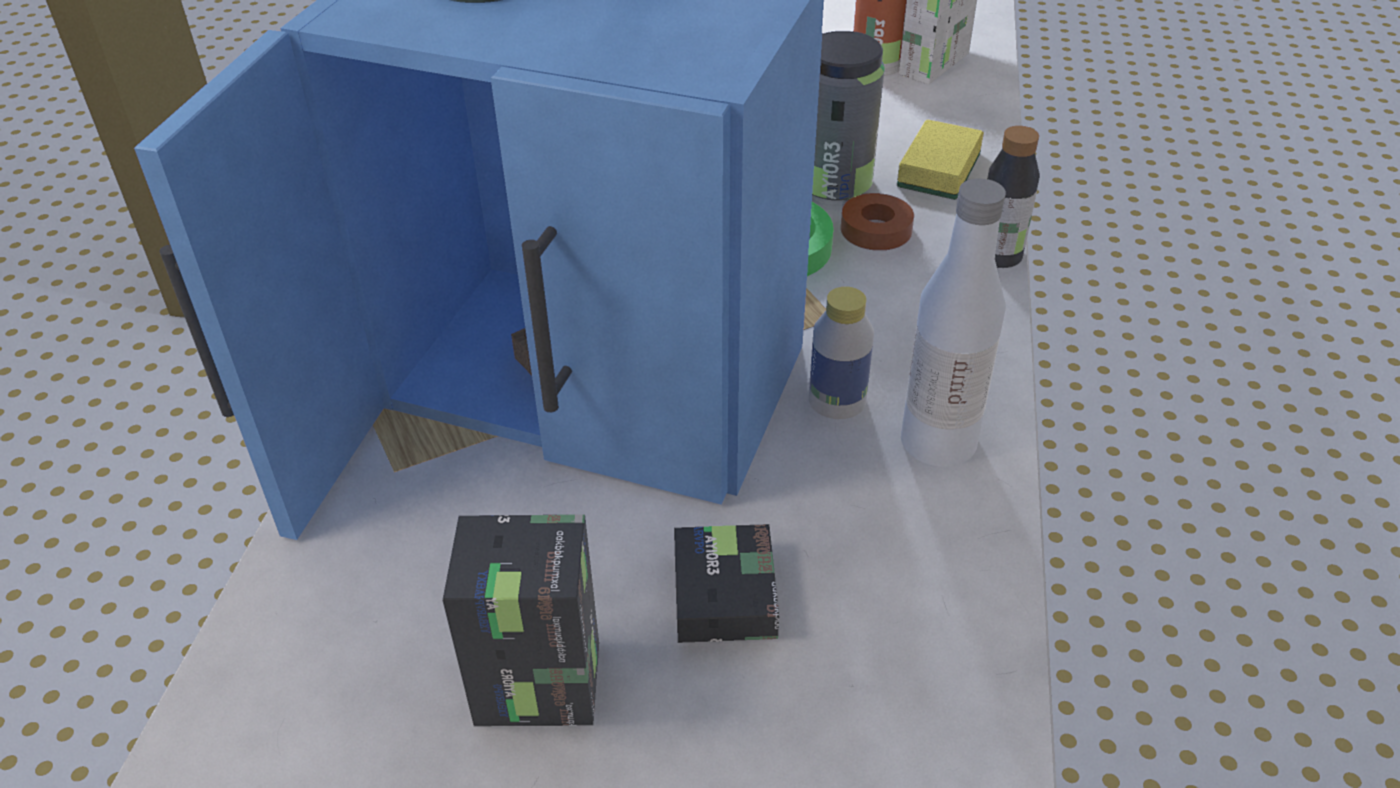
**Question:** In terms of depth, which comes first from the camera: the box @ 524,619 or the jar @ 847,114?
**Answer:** the box

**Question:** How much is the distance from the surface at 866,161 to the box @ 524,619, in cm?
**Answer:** 65.5 centimetres

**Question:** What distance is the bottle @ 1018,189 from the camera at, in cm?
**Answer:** 106.1 centimetres

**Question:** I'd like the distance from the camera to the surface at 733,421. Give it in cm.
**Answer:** 86.1 centimetres

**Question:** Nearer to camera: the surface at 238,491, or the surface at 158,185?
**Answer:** the surface at 158,185

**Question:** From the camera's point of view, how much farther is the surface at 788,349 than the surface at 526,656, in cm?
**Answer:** 26.2 centimetres

